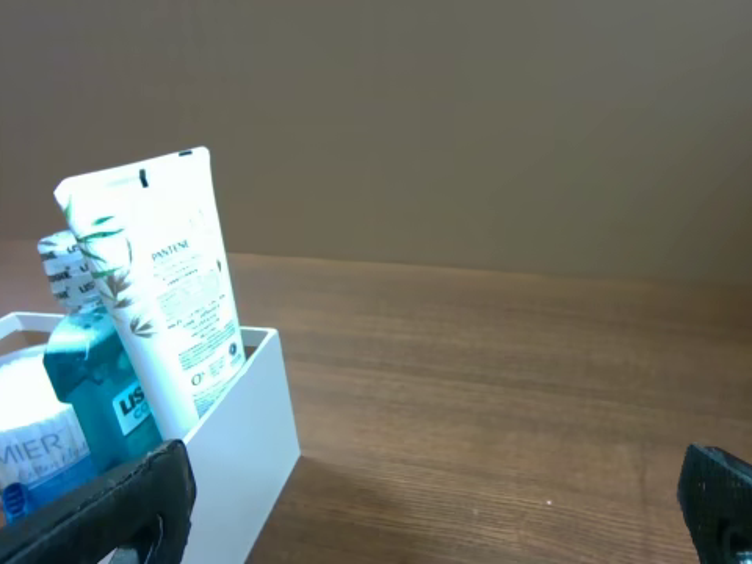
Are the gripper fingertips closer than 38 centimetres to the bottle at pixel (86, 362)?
yes
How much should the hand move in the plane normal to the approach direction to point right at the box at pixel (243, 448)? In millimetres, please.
left: 112 millimetres, down: 124 millimetres
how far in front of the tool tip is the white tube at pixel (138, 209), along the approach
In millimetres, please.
141 millimetres
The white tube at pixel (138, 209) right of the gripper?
no
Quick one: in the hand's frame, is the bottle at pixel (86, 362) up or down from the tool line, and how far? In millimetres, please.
down: 62 millimetres
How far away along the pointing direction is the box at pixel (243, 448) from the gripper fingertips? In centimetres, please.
13.7 centimetres
